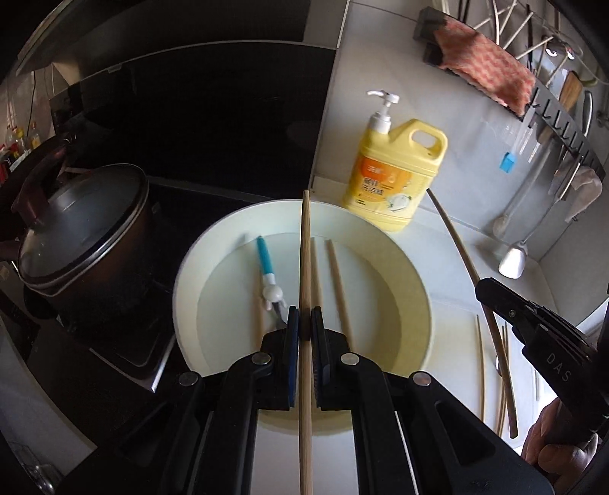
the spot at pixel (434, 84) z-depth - 27 centimetres.
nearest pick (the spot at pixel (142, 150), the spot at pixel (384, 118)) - The spot at pixel (384, 118).
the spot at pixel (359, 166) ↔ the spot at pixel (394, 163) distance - 6 centimetres.
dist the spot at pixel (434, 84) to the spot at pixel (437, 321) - 39 centimetres.
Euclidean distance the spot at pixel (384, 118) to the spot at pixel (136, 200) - 33 centimetres.
